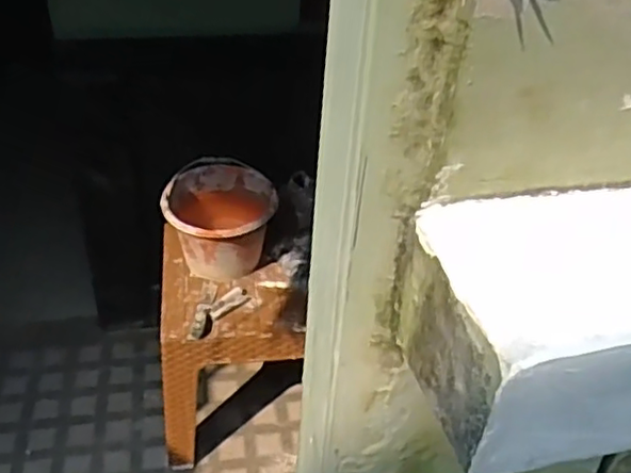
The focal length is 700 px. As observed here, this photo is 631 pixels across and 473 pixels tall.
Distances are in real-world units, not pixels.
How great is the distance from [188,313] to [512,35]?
4.673 feet

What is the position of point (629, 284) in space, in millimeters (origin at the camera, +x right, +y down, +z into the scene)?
(133, 21, 299)

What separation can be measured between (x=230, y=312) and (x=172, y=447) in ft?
1.290

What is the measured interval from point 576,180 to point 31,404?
1943 mm

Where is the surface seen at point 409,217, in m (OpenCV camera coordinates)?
(0.044, -0.009, 0.327)

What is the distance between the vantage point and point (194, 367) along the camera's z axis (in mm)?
1631

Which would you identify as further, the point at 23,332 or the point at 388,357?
the point at 23,332

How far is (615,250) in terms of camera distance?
31.6 cm

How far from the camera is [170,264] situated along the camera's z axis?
1.771 metres

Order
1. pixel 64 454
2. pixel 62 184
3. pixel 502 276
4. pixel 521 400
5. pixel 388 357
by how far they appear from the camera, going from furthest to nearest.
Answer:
pixel 62 184
pixel 64 454
pixel 388 357
pixel 502 276
pixel 521 400

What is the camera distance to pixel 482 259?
1.001 feet

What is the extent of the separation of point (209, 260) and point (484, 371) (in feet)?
4.614

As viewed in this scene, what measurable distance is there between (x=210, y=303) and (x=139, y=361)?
0.563 meters

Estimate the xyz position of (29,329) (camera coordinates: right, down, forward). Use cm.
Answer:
(-85.6, 27.9, 206.7)

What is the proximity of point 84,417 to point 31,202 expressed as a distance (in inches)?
25.55

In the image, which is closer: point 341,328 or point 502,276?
point 502,276

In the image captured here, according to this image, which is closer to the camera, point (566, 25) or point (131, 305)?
point (566, 25)

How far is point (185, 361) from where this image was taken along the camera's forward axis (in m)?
1.619

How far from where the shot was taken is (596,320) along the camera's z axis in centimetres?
27.9

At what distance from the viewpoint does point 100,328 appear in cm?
212.4

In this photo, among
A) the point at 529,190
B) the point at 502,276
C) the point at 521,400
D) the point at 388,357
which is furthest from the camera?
the point at 388,357

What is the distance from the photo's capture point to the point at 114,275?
2091 millimetres

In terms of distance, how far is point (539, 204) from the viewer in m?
0.335
